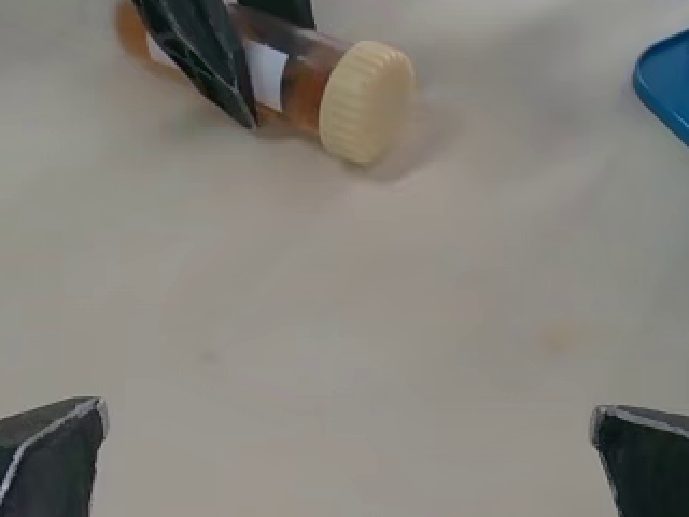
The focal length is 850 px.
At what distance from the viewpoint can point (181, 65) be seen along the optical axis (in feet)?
0.86

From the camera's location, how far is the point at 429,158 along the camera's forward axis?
27.0cm

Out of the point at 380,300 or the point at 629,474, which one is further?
the point at 380,300

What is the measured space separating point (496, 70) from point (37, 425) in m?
0.24

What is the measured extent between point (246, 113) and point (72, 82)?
0.243 feet

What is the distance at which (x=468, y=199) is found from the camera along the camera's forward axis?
26.0 cm

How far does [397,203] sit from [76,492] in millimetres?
185

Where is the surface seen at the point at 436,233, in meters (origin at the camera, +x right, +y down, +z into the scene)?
(0.027, -0.007, 0.253)

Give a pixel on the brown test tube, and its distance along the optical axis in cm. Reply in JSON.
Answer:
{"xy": [298, 59], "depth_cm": 25.7}

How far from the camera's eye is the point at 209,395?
22.3cm

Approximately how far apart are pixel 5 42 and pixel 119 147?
7.7 cm

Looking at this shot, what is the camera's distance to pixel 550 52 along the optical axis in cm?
29.5

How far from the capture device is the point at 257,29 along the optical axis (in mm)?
267

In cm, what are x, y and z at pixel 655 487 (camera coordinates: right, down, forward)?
(3.3, 2.4, 8.9)

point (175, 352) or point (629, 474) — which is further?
point (175, 352)

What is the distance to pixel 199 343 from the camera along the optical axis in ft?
0.77

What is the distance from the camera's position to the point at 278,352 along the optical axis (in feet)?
0.76

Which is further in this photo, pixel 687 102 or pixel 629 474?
pixel 687 102
